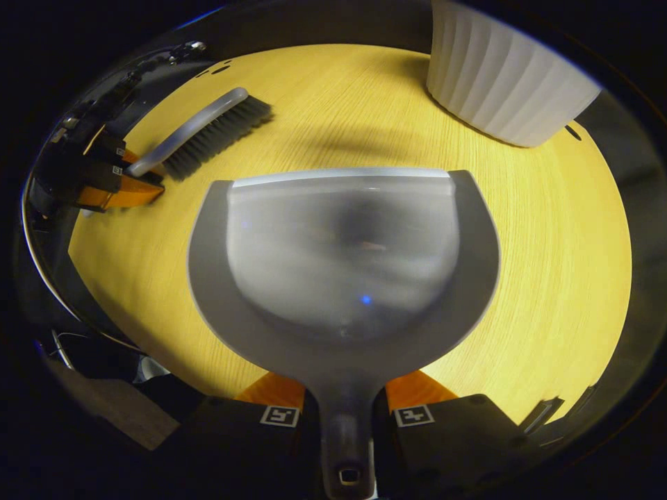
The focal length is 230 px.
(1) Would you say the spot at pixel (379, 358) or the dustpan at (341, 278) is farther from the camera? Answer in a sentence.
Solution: For the spot at pixel (379, 358) versus the dustpan at (341, 278), the deeper object is the dustpan at (341, 278).
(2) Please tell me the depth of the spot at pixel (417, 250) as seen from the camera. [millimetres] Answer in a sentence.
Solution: The spot at pixel (417, 250) is at a depth of 148 mm.
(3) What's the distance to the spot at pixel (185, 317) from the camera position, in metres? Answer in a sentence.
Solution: The range from the camera to the spot at pixel (185, 317) is 0.161 m.
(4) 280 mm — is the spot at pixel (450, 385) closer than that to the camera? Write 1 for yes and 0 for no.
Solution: 1
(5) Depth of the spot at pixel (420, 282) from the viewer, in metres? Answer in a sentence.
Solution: Looking through the camera, the spot at pixel (420, 282) is about 0.143 m away.
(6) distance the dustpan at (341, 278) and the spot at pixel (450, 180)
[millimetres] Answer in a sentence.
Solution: Taking depth into account, the dustpan at (341, 278) and the spot at pixel (450, 180) are 122 mm apart.
